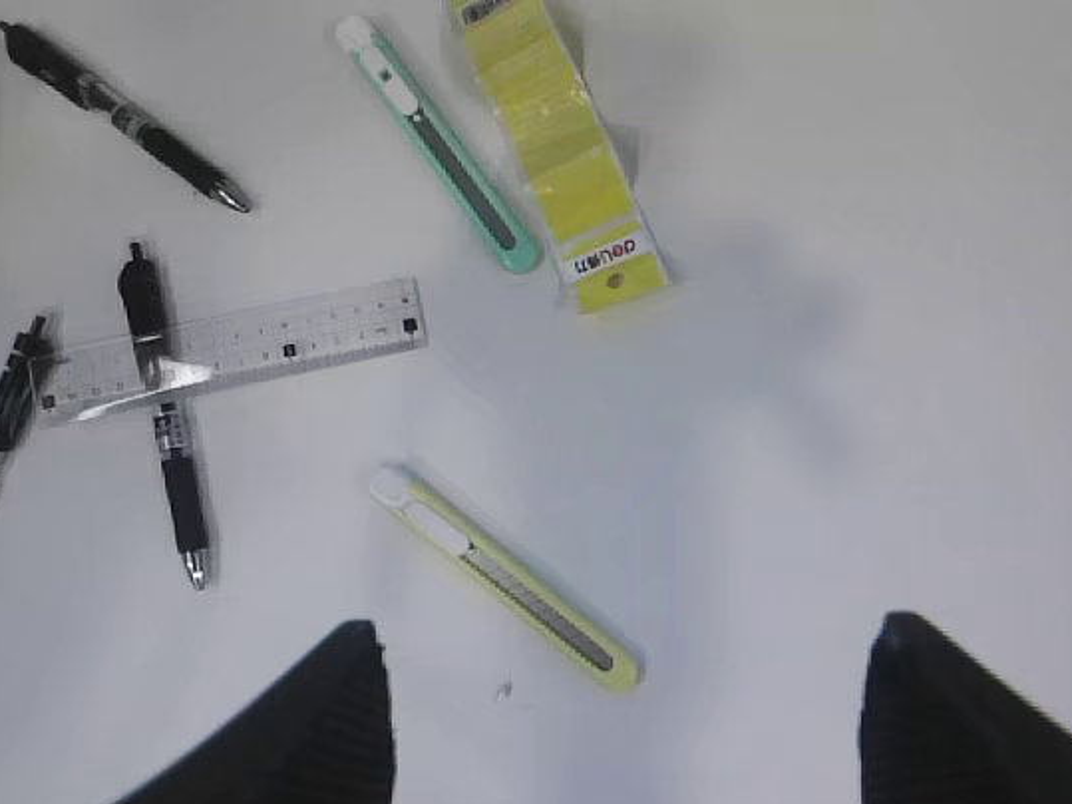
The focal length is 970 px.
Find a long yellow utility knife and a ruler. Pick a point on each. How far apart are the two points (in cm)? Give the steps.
Long yellow utility knife: at (406, 496), depth ~ 38.0 cm
Ruler: at (269, 343), depth ~ 40.1 cm
Gap across the image ~ 8.6 cm
Depth gap = 40.1 - 38.0 = 2.1 cm
Total distance = sqrt(gap across the image**2 + depth gap**2) = sqrt(8.6**2 + 2.1**2) = 8.9 cm
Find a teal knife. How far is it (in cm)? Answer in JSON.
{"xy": [512, 239], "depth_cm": 38.8}
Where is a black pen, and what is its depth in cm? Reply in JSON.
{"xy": [34, 54], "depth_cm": 42.2}
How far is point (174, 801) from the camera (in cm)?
7.9
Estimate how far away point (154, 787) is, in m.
0.08
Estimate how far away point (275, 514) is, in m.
0.40
